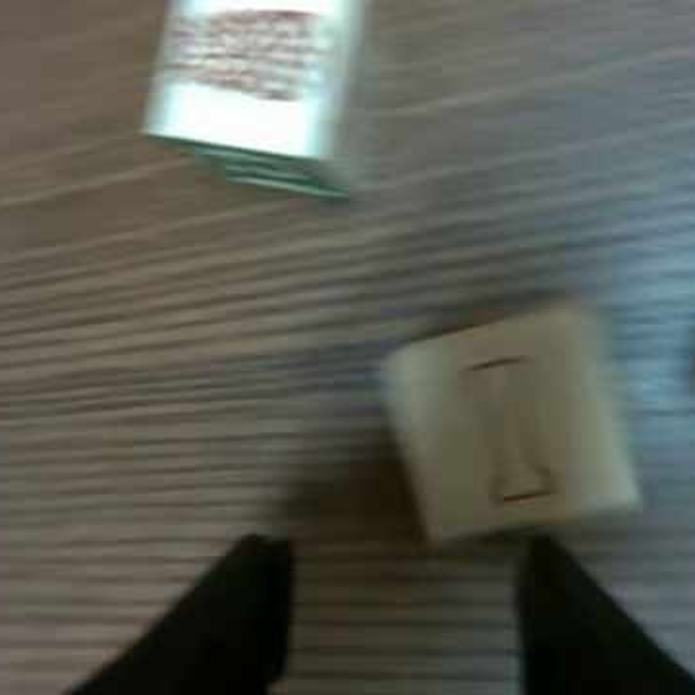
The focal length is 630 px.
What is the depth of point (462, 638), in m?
0.121
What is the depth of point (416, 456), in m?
0.094
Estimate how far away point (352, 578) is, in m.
0.127
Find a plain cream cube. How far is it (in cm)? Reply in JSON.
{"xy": [502, 412], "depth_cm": 9.1}
